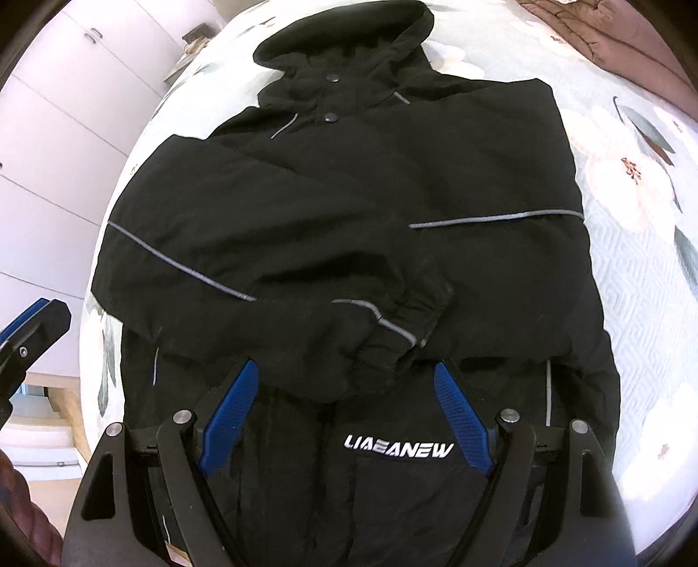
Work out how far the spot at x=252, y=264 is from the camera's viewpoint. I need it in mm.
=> approximately 185 mm
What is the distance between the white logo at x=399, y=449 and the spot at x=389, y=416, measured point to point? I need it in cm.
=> approximately 2.7 cm
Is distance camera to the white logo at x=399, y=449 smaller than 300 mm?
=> yes
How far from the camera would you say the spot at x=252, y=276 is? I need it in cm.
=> approximately 18.3 cm
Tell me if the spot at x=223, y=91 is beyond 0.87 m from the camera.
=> no
